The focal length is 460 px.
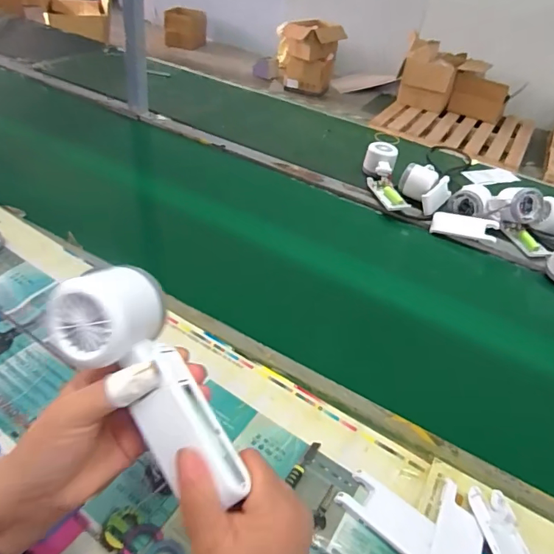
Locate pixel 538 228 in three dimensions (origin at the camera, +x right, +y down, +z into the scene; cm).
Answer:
(44.4, -8.3, 78.4)

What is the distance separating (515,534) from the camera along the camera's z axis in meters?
0.39

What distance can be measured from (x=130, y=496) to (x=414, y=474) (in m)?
0.25

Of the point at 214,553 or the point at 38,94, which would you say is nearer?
the point at 214,553

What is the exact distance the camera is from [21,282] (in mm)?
566

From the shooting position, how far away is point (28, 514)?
27.8cm

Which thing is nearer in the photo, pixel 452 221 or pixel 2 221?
pixel 2 221

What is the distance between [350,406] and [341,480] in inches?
3.12

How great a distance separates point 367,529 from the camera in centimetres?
38.7

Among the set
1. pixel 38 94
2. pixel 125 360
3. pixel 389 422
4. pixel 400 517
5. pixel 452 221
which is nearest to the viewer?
pixel 125 360

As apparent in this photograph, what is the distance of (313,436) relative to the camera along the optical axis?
447 millimetres

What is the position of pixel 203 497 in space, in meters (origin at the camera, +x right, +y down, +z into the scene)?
(-0.040, 0.121, 0.251)

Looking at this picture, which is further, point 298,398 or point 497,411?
point 497,411

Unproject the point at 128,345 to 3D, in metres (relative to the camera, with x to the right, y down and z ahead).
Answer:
(-0.093, 0.043, 0.284)

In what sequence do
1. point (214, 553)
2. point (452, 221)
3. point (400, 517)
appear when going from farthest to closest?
point (452, 221) > point (400, 517) > point (214, 553)

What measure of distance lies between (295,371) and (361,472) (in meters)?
0.13

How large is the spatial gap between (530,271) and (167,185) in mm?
638

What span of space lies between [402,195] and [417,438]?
0.50 metres

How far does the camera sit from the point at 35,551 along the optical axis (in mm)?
344

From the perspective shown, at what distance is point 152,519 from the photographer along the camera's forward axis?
0.37 m

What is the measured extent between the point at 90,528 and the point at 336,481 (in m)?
0.21

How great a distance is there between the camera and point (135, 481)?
0.40m

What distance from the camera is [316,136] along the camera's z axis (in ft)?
3.40
